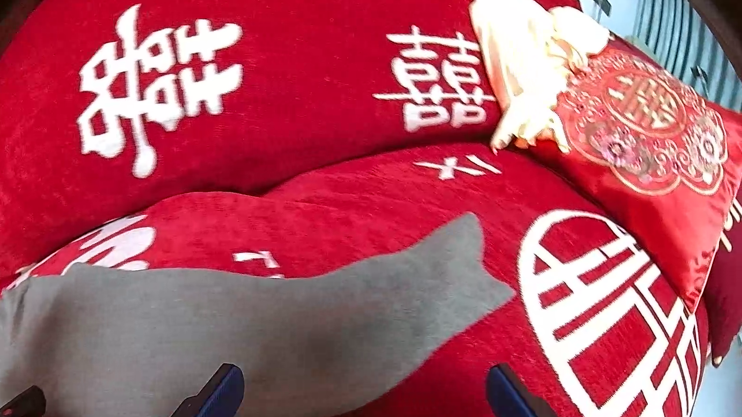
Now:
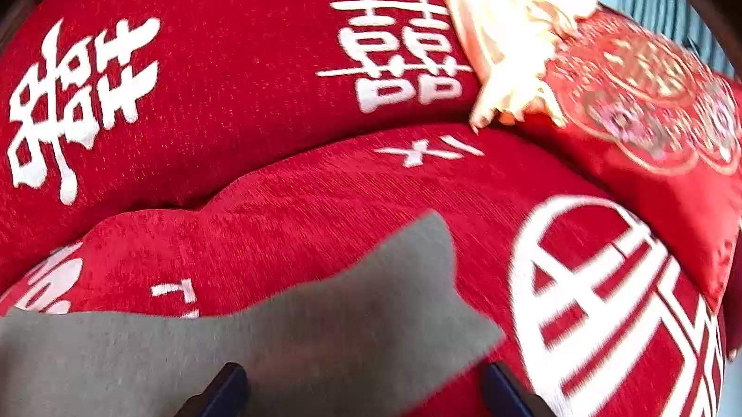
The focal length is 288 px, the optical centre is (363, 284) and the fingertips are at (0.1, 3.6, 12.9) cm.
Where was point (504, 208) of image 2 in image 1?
[516, 215]
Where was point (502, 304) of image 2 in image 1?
[512, 277]
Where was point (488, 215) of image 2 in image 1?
[504, 219]
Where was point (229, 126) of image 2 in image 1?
[301, 131]
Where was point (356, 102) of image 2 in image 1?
[403, 122]
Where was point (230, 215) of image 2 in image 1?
[301, 203]
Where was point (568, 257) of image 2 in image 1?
[560, 253]
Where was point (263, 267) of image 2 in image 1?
[337, 244]
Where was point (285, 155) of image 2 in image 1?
[341, 160]
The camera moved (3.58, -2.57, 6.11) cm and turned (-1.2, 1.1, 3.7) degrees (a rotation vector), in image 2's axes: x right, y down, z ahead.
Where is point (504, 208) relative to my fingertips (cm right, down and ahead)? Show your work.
In image 1: (516, 215)
Lens distortion: too large to triangulate
Estimated depth ≈ 18.1 cm
Right of the camera ≈ 10.0 cm
Down from the camera ≈ -5.4 cm
Offset = (right, down, depth) - fingertips = (10.0, -5.4, 18.1) - (0.1, 3.6, 12.9) = (9.9, -9.0, 5.2) cm
Between the fingers? no
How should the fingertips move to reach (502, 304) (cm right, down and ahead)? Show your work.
In image 1: (512, 277)
Lens distortion: too large to triangulate
Estimated depth ≈ 13.5 cm
Right of the camera ≈ 7.1 cm
Down from the camera ≈ 1.0 cm
Offset = (right, down, depth) - fingertips = (7.1, 1.0, 13.5) - (0.1, 3.6, 12.9) = (7.0, -2.6, 0.6) cm
Between the fingers? no
